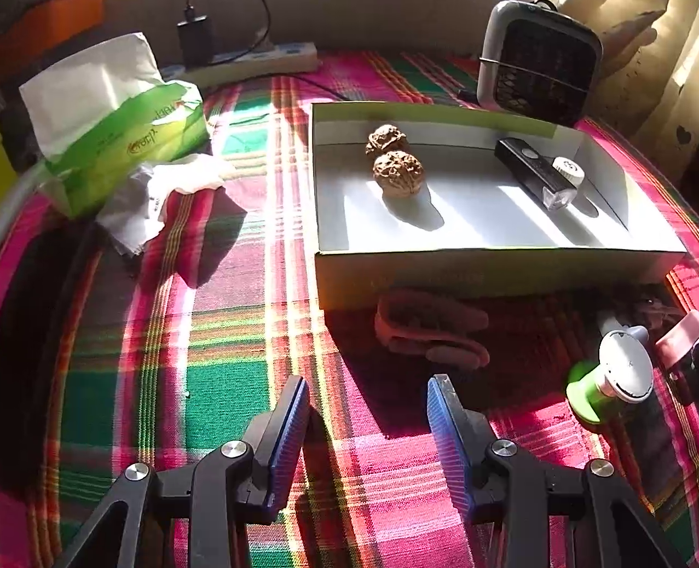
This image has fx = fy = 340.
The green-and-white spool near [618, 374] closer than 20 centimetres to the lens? yes
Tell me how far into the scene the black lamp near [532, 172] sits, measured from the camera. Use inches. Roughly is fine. Around 8 inches.
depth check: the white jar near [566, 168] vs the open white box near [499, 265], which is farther The white jar is further.
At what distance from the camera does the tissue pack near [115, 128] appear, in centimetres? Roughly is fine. The depth is 19 centimetres.
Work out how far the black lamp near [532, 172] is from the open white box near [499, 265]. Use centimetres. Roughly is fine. Just about 11 centimetres.
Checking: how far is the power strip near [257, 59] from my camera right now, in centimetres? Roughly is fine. Depth: 33 centimetres.
